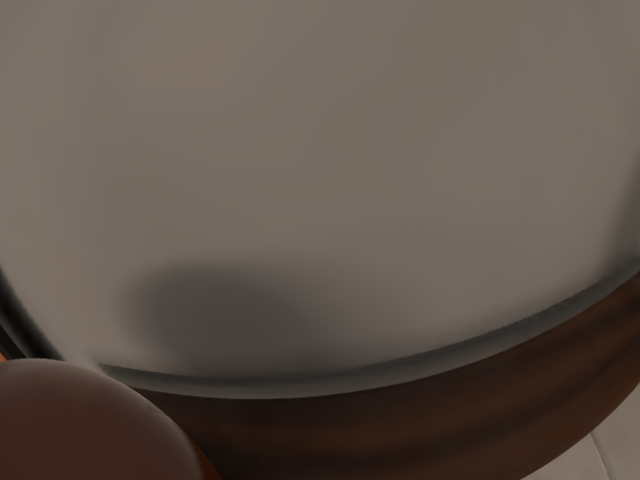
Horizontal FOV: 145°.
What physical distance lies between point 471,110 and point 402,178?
61mm

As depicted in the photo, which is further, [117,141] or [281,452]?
[281,452]

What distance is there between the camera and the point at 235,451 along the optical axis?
14.3 cm

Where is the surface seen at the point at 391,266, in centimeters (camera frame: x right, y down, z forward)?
(4.8, 1.8, 16.3)

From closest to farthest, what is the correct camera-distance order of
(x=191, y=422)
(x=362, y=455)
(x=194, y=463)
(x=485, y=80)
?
(x=194, y=463) → (x=485, y=80) → (x=362, y=455) → (x=191, y=422)

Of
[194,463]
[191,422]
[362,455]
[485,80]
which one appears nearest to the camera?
[194,463]

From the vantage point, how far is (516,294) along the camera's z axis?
184 millimetres

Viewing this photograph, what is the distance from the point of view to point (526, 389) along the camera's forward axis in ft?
0.430

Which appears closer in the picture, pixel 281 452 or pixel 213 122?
pixel 213 122

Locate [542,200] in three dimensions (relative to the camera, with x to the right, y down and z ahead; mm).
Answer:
(171, -30, 140)

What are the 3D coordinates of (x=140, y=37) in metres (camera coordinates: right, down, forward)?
(-0.105, -0.119, 0.087)

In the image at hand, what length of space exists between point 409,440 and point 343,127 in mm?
209

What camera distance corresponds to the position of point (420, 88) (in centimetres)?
11.0

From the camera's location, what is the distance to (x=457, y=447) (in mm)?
116

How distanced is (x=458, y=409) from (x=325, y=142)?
0.685 ft

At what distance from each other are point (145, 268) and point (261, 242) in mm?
101

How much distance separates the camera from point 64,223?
0.460 feet

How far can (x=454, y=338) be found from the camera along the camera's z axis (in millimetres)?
206

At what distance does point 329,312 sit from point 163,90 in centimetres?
18.4

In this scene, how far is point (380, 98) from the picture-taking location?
0.114 meters

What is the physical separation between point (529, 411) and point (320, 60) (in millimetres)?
275

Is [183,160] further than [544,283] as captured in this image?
No

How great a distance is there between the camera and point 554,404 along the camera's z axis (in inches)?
4.20
